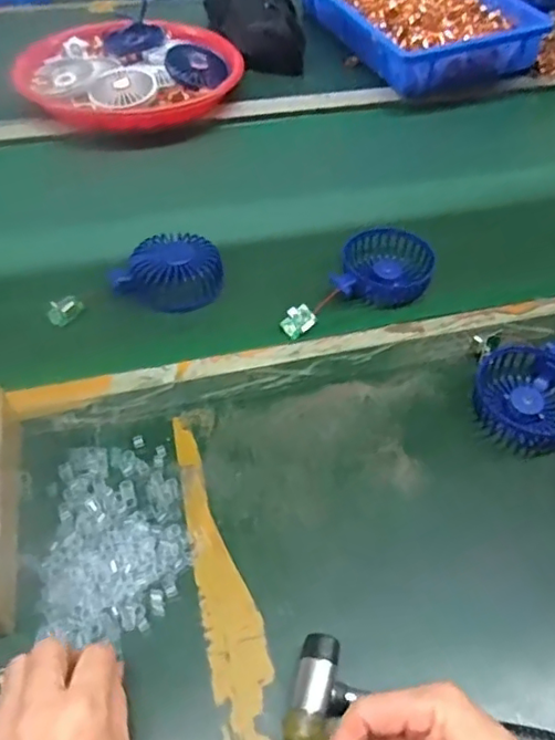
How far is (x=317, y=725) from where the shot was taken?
355mm

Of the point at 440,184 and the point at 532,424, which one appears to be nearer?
the point at 532,424

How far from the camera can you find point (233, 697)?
0.38 m

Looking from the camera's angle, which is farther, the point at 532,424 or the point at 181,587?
the point at 532,424

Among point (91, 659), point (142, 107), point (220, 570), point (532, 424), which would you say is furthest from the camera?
point (142, 107)

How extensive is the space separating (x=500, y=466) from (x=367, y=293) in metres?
0.20

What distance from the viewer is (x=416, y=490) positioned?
476 millimetres

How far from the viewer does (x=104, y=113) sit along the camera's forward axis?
0.80 metres

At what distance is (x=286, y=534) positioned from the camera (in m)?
0.45

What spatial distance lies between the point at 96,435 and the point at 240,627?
18.8 centimetres

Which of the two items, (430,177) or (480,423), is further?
(430,177)

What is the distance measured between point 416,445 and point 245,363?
160mm

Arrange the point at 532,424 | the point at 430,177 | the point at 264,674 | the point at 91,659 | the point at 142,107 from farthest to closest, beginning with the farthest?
the point at 430,177 > the point at 142,107 > the point at 532,424 > the point at 264,674 > the point at 91,659

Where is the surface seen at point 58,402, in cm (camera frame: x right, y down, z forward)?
(-17.5, 2.6, 51.5)

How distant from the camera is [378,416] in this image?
20.40 inches

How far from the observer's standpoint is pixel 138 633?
1.333ft

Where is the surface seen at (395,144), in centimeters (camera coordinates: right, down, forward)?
(18.3, -34.9, 99.4)

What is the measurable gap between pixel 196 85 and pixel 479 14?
43.4cm

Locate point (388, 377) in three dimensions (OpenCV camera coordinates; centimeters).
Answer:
(9.6, 0.7, 54.4)

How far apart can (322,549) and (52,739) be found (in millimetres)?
203

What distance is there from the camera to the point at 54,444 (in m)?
0.49

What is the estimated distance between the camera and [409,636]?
1.317 feet
